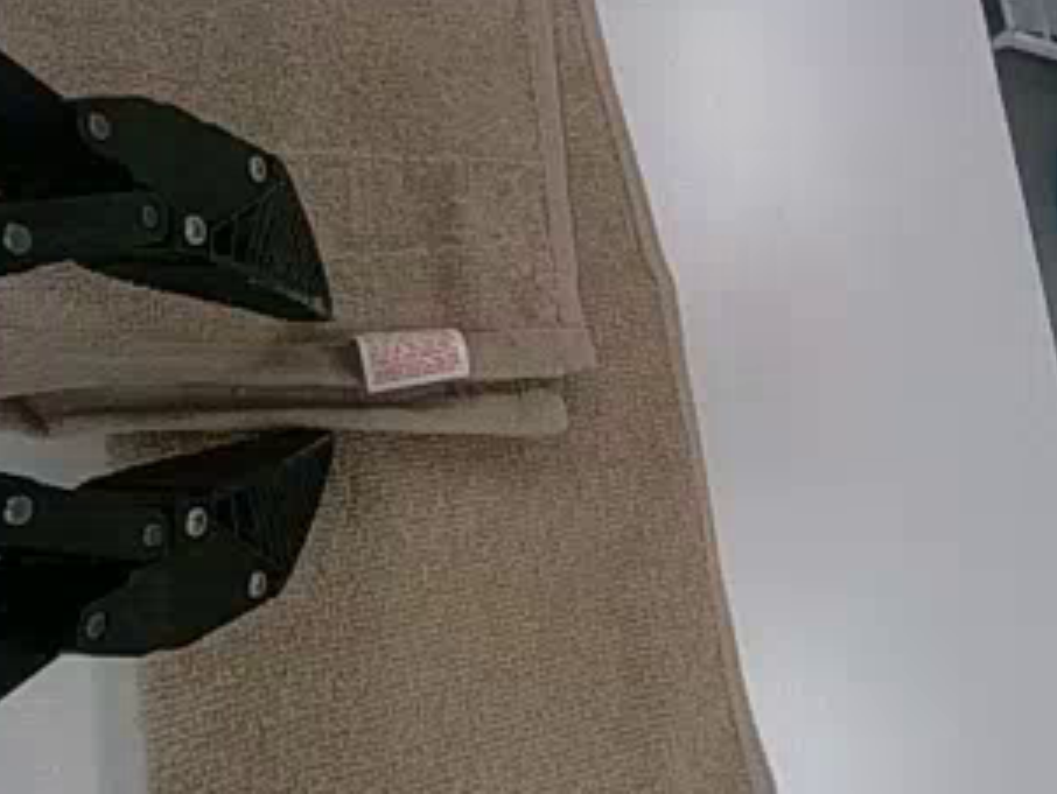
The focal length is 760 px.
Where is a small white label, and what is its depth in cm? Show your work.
Position in the image: (414, 358)
Opposite edges: (362, 365), (466, 347)
Apparent span = sqrt((466 - 362)**2 + (365 - 347)**2) = 106 px
Physical span ~ 3.0 cm
Depth = focal length * physical span / apparent span = 760 * 3.0 / 106 = 21.5 cm
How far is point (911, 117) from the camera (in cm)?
34.8
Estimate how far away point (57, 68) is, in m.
0.209
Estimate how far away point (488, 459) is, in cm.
23.2
